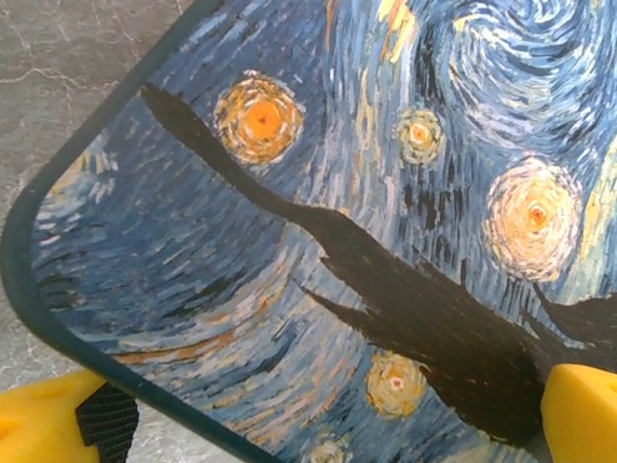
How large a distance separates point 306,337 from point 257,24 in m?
0.047

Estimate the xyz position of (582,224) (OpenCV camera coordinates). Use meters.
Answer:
(0.054, -0.001, 0.094)

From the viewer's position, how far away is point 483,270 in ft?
0.284

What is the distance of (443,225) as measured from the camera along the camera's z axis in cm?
8.3

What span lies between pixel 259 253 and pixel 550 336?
0.196ft

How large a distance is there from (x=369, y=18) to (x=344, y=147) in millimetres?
21

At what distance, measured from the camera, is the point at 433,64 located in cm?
8.0

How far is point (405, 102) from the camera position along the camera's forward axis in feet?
0.260

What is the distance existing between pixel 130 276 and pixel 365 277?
0.116 ft

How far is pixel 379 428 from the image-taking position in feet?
0.269

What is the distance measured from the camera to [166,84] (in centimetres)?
6.7

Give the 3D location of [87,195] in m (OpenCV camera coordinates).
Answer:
(-0.029, -0.005, 0.065)

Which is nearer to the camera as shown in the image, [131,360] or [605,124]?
[131,360]

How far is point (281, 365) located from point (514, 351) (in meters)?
0.045

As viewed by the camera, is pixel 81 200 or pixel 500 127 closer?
pixel 81 200

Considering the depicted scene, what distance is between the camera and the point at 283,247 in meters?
0.074

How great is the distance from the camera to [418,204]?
0.267 ft

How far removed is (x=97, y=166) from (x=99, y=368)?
0.089 feet

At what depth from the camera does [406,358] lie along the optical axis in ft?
0.271

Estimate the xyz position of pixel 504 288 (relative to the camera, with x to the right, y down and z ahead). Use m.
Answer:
(0.036, 0.010, 0.088)

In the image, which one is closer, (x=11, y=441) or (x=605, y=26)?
(x=11, y=441)
